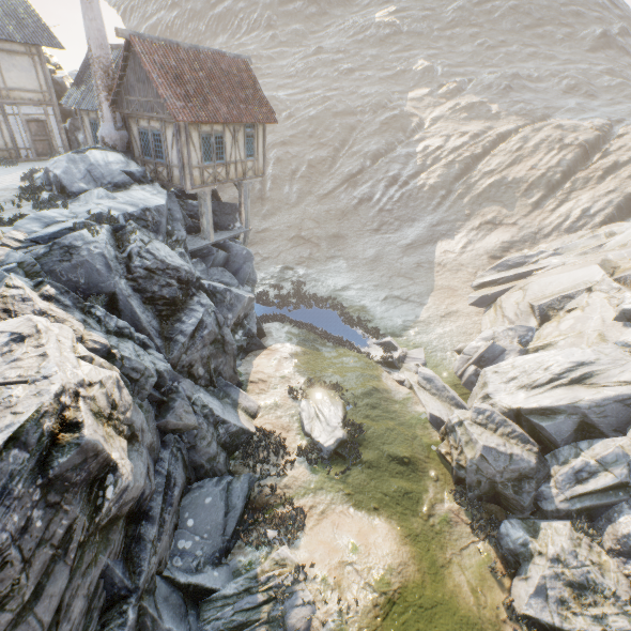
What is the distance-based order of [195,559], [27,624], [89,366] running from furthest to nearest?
[195,559] → [89,366] → [27,624]

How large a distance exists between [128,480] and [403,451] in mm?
11300

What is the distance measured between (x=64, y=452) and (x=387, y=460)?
479 inches

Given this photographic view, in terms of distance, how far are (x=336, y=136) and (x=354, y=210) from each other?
16336mm

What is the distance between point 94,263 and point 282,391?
969 cm

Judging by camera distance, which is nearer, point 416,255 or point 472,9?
point 416,255

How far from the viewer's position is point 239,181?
20.0m

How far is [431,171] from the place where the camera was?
3999cm

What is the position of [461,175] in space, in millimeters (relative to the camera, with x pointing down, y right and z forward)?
(-15775, 16484, 39397)

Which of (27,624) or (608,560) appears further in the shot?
(608,560)

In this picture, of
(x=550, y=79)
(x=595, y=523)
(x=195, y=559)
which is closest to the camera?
(x=195, y=559)

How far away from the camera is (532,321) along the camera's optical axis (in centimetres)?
2116

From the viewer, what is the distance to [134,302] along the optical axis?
10522 mm

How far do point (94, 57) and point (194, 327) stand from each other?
1387 centimetres

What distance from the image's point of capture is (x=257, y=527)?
10658 mm

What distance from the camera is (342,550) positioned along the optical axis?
10290 mm

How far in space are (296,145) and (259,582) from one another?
4873 cm

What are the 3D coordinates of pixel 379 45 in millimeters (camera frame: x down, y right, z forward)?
(-55775, 13073, 71980)

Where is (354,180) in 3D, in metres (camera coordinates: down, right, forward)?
(-16.02, 4.59, 40.97)

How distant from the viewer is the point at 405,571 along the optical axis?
33.2 ft

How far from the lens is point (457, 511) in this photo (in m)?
12.8

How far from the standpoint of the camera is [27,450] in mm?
4253

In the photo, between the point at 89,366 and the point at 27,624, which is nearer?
the point at 27,624
